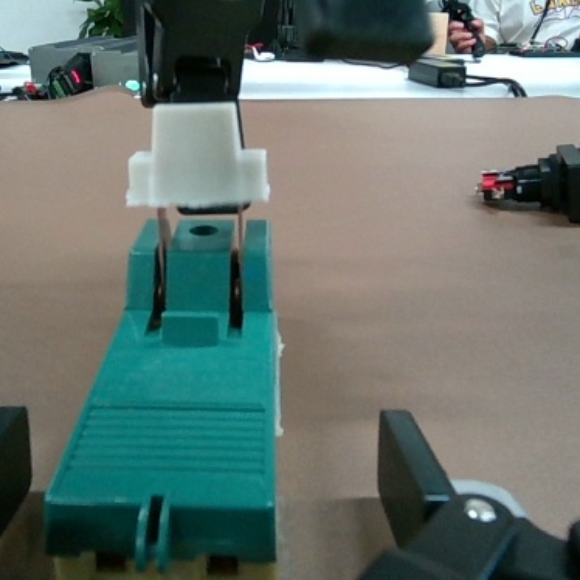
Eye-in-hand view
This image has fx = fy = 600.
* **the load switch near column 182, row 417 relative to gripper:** 0.3 cm left, then 2.1 cm up, then 3.3 cm back
